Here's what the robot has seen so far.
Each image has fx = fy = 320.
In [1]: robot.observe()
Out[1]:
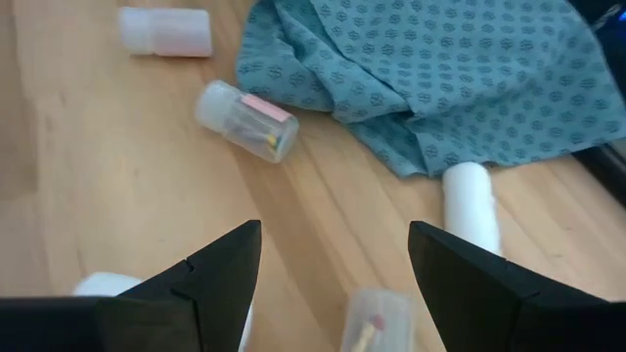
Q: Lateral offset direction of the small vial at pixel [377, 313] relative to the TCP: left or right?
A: right
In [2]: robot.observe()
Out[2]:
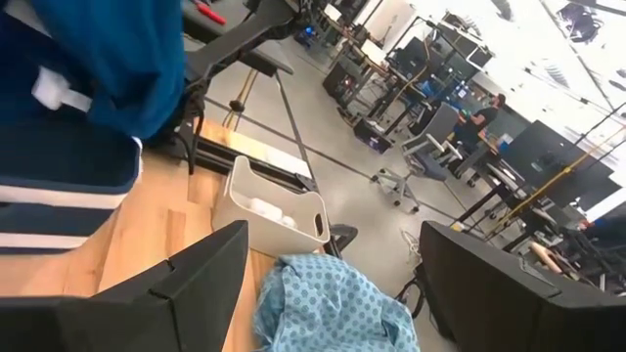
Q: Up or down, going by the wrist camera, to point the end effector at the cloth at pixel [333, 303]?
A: down
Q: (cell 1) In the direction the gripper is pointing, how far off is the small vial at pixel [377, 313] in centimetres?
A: about 2.7 centimetres
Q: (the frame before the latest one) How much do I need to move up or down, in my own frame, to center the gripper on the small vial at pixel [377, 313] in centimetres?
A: 6.2 centimetres down
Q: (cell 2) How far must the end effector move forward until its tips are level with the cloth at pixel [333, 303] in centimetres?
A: about 26.3 centimetres
